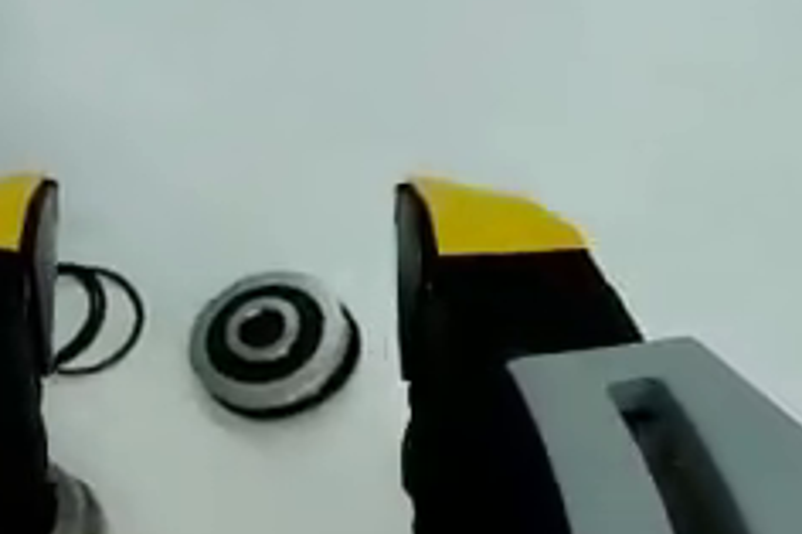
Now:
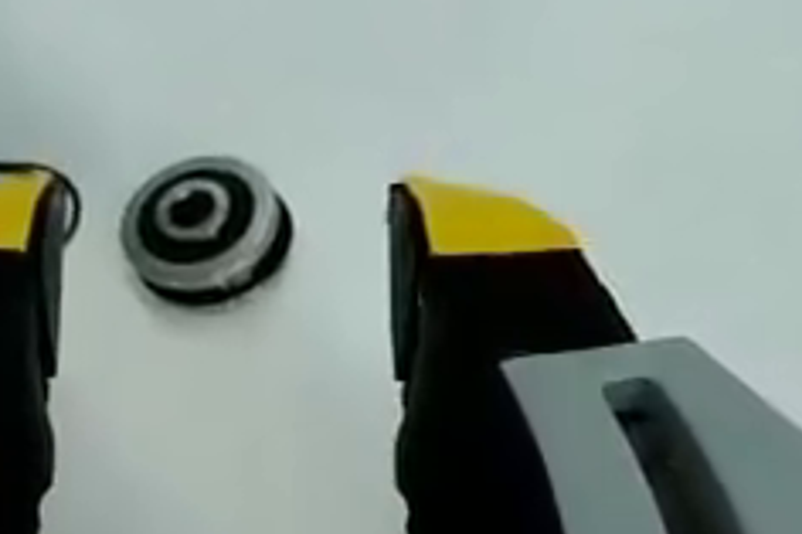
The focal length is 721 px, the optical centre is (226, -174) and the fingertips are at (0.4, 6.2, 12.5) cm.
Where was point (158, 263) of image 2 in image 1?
[226, 381]
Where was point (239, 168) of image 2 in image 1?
[306, 283]
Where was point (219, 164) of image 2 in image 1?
[286, 280]
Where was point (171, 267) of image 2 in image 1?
[241, 385]
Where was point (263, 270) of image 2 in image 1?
[332, 385]
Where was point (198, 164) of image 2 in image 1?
[266, 280]
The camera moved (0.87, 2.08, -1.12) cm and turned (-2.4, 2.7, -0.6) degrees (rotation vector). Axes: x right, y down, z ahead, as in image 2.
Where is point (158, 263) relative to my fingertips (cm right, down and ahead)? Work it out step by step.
Match in image 1: (226, 381)
Lens distortion: too large to triangulate
Depth by eye: about 15.4 cm
Right of the camera: about -1.7 cm
Down from the camera: about 10.8 cm
Offset = (right, down, depth) - fingertips = (-1.7, 10.8, 15.4) - (0.4, 6.2, 12.5) = (-2.1, 4.6, 2.9) cm
Between the fingers? no
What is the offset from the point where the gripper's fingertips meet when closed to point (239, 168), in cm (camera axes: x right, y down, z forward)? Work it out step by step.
Match in image 1: (306, 283)
Lens distortion: too large to triangulate
Depth by eye: about 17.5 cm
Right of the camera: about 0.3 cm
Down from the camera: about 9.0 cm
Offset = (right, down, depth) - fingertips = (0.3, 9.0, 17.5) - (0.4, 6.2, 12.5) = (-0.1, 2.8, 5.0) cm
Between the fingers? no
